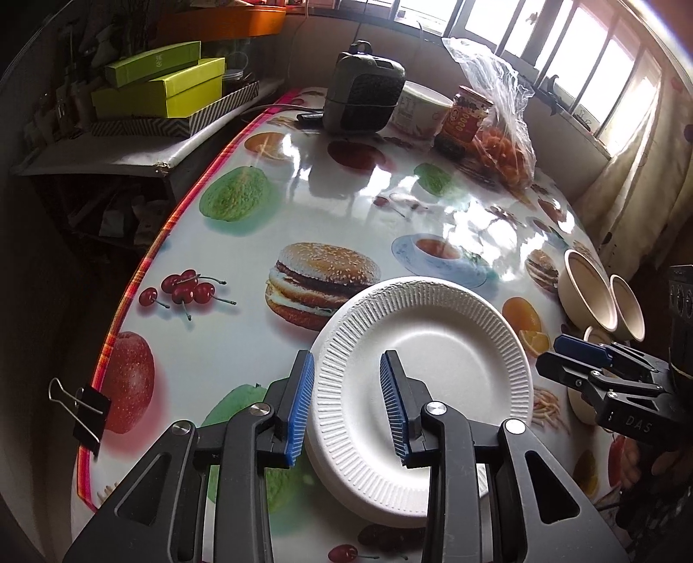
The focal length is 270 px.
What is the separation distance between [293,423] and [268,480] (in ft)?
0.339

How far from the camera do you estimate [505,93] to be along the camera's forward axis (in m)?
0.350

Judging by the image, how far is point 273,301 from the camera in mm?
199

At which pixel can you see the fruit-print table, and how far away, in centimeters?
(269, 208), 24.7 centimeters

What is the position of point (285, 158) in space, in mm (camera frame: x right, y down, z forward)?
(-74, -165, 298)

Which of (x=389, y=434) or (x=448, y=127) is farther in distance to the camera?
(x=448, y=127)

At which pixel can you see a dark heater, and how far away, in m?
(364, 95), 0.294 m

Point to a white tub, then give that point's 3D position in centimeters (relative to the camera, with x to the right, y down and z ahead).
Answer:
(418,110), at (12.8, -31.5, 37.6)

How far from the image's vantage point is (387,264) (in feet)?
0.792

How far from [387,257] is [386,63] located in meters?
0.285

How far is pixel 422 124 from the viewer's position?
0.399 m

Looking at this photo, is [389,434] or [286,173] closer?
[389,434]

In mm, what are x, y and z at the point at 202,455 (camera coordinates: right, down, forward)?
(-44, 51, 62)

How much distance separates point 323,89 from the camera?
47.6 cm

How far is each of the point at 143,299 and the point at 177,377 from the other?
2.95 inches

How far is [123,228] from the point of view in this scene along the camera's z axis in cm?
46.6

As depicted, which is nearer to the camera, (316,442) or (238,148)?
(316,442)

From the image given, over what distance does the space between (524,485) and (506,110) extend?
1.916 ft

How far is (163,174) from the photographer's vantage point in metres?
0.279

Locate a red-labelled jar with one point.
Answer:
(463, 121)

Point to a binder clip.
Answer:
(82,407)

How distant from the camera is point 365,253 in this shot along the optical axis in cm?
24.2
